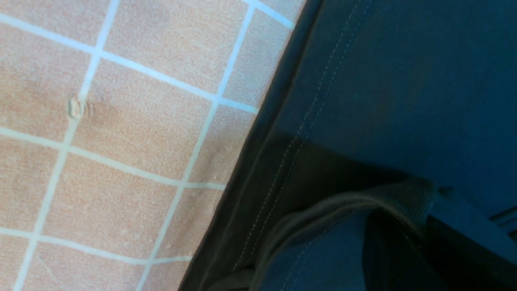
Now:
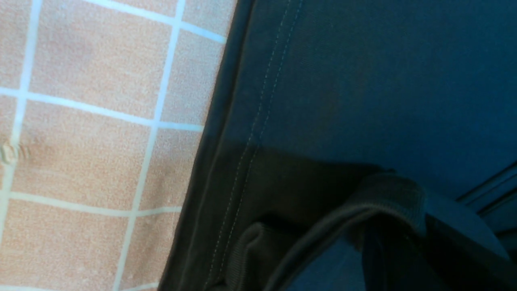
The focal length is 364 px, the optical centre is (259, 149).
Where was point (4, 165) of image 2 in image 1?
[69, 119]
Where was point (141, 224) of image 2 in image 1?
[187, 196]
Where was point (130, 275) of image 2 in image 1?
[168, 245]
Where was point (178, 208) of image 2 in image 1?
[222, 186]
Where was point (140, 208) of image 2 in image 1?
[189, 180]
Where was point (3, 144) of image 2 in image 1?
[71, 98]
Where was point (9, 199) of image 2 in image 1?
[68, 153]
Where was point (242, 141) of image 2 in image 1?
[293, 128]
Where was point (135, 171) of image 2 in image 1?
[189, 143]
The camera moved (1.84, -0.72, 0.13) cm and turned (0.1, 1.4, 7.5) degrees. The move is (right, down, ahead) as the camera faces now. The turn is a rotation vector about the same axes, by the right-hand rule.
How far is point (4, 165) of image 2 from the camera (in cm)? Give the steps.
In image 1: (69, 119)
Lens distortion: small
Corrected for the turn = (69, 119) rotated by (-0.1, -1.4, -7.5) degrees = (55, 145)
Shift in x = 55 − 4 = 51 px
Pixels from centre = 55 − 259 = -204 px
Depth = (focal length × move right − pixels from centre × move ahead) ÷ shift = (364 × 1.84 − (-204) × 0.13) ÷ 51 = (669.76 − (-26.52)) ÷ 51 = 696.28 ÷ 51 = 13.7 cm
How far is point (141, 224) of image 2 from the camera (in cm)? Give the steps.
In image 1: (187, 196)
Lens distortion: small
Corrected for the turn = (187, 196) rotated by (-0.1, -1.4, -7.5) degrees = (185, 207)
Shift in x = 185 − 141 = 44 px
Pixels from centre = 185 − 259 = -74 px
Depth = (focal length × move right − pixels from centre × move ahead) ÷ shift = (364 × 1.84 − (-74) × 0.13) ÷ 44 = (669.76 − (-9.62)) ÷ 44 = 679.38 ÷ 44 = 15.4 cm
